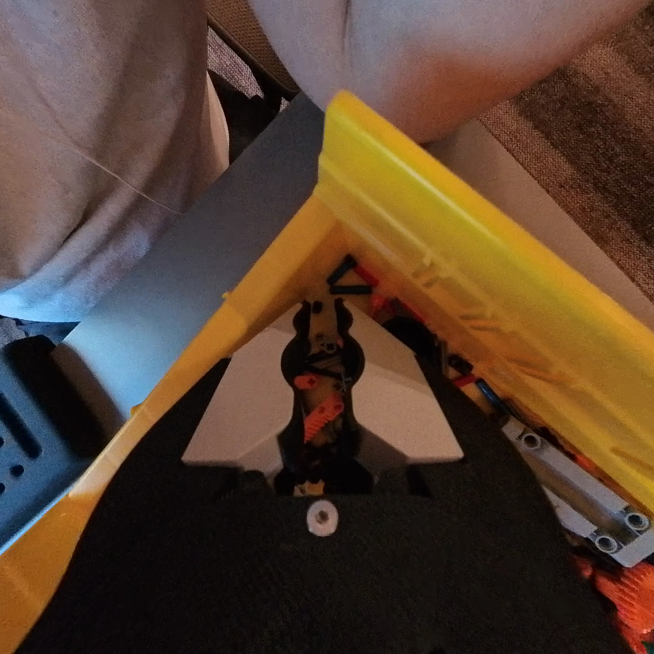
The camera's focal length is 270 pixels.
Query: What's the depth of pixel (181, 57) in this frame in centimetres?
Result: 14.8 centimeters.
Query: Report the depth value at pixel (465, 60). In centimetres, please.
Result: 7.6 centimeters.
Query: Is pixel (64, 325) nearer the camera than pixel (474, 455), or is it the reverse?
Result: Pixel (474, 455).
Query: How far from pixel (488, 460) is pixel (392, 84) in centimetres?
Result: 11.9 centimeters.
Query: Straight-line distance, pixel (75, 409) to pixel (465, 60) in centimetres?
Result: 27.6 centimeters.
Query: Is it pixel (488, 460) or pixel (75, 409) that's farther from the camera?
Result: Pixel (75, 409).
